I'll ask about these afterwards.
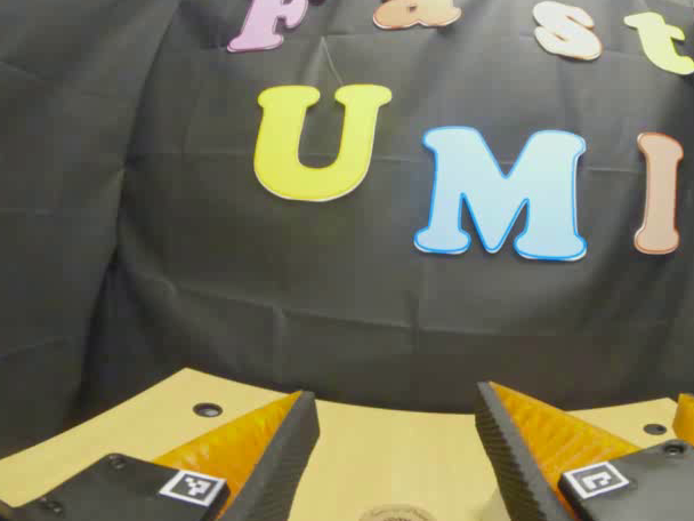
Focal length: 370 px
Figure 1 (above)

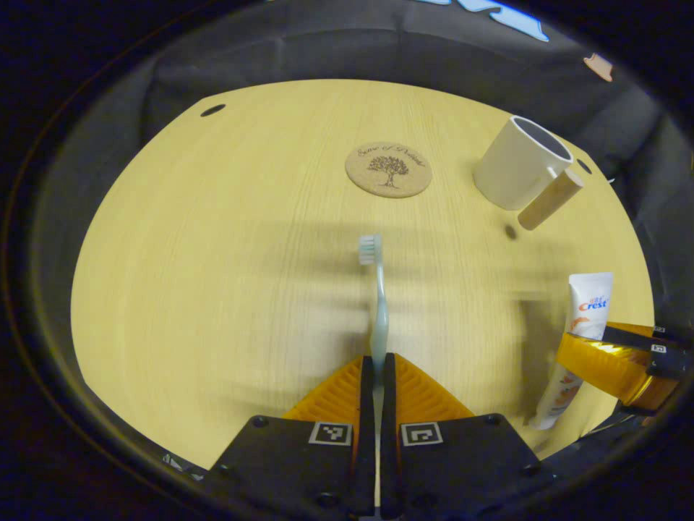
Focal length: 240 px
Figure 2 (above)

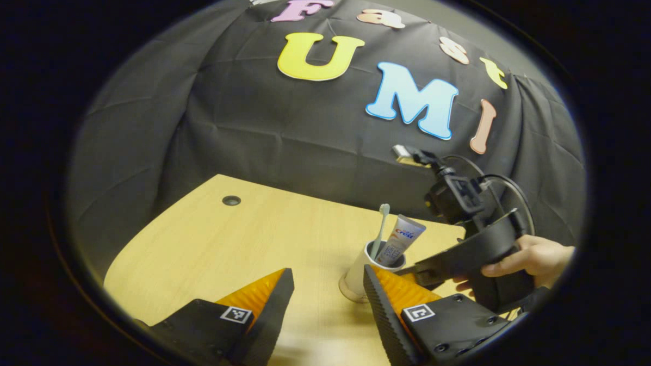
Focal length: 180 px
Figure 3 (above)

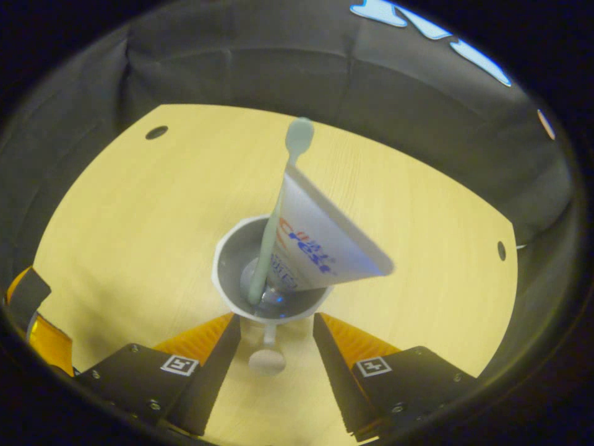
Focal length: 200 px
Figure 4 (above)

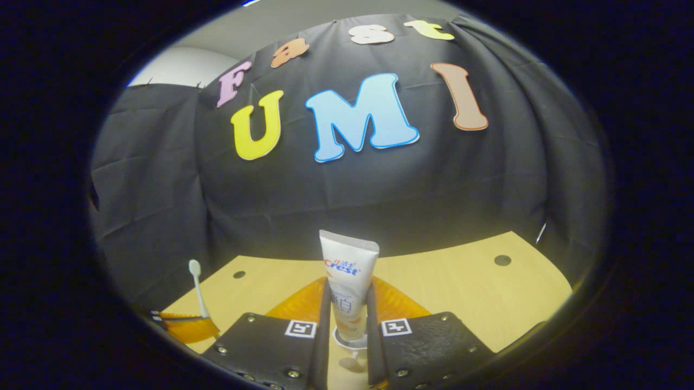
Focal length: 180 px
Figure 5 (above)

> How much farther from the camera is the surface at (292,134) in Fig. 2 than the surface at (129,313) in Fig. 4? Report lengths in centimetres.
9.9 centimetres
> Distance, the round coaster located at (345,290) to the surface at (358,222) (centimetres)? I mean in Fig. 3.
32.1 centimetres
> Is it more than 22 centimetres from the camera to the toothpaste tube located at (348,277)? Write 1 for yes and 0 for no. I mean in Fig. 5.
0
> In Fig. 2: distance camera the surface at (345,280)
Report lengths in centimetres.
17.8 centimetres
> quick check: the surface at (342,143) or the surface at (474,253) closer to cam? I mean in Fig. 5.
The surface at (474,253)
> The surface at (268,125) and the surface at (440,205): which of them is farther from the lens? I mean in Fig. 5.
The surface at (268,125)
